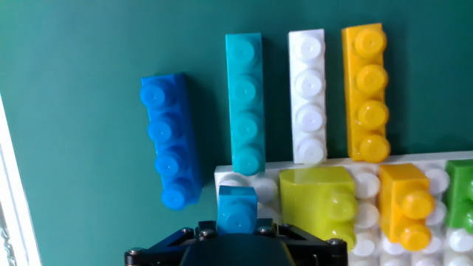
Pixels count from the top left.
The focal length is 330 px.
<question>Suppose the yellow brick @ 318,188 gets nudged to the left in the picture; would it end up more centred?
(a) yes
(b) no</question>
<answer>a</answer>
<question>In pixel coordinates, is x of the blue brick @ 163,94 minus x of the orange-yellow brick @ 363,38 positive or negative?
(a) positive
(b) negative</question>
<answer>b</answer>
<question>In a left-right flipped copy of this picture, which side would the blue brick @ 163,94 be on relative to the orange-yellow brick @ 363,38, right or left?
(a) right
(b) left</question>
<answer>a</answer>
